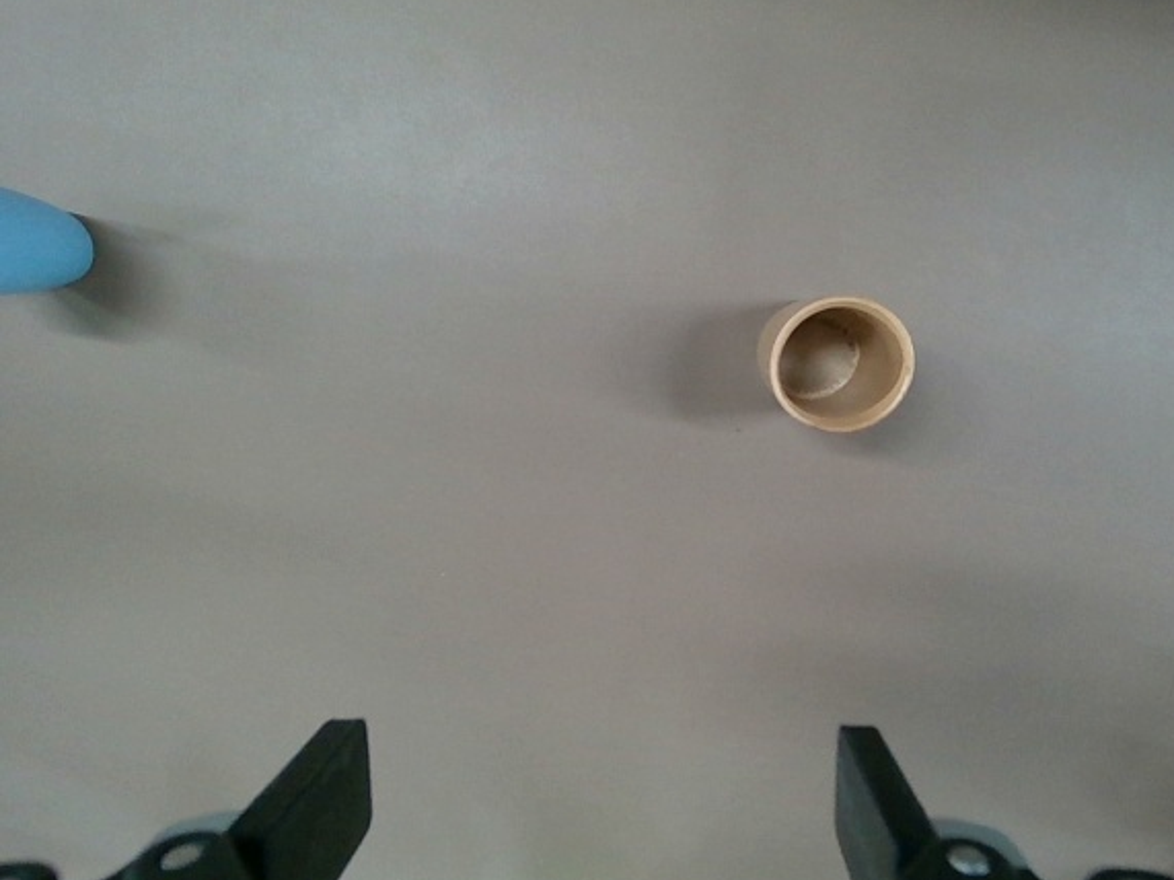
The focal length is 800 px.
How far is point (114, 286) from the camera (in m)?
0.596
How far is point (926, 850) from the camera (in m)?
0.110
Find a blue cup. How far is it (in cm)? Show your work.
Position in the image: (44, 239)
Opposite edges: (47, 204), (47, 288)
Size in pixels = 288 − 204 = 84 px
True size ≈ 5.9 cm
Distance = focal length × true size ÷ size in pixels = 800 × 5.9 ÷ 84 = 56.2 cm
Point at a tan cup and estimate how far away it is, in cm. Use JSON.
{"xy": [833, 352], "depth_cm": 57.5}
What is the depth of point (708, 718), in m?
0.644
